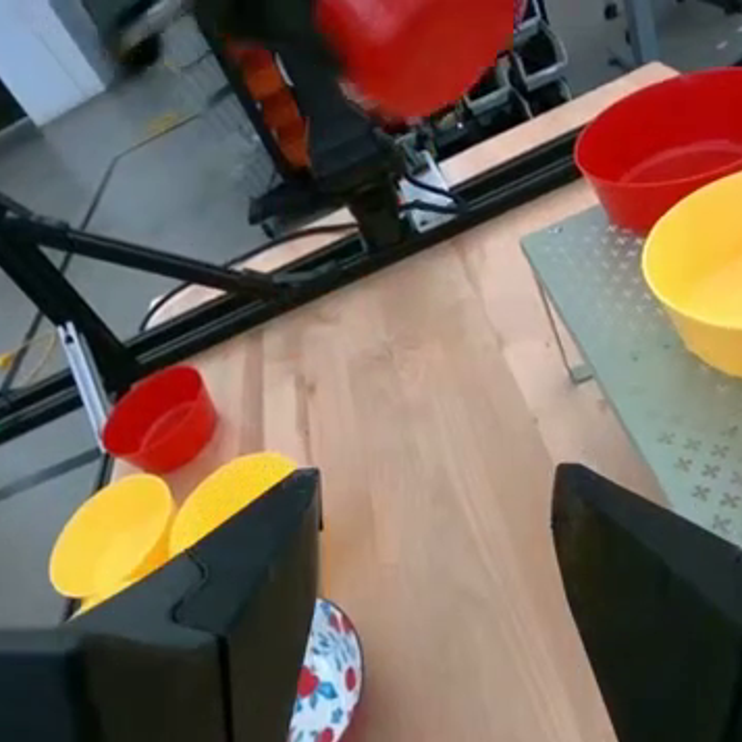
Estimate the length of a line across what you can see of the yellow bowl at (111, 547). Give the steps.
Real size: about 11.6 cm
Edges: (51, 574), (173, 502)
Size in the image = sqrt((173 - 51)^2 + (574 - 502)^2) = 142 px
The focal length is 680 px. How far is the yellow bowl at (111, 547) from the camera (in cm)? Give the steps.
Depth = focal length * real size / size in the image = 680 * 11.6 / 142 = 55.5 cm
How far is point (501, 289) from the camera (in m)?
0.657
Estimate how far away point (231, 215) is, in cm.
304.8
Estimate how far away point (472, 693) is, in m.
0.396
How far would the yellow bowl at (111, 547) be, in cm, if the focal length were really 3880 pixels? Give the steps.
Depth = focal length * real size / size in the image = 3880 * 11.6 / 142 = 317.0 cm
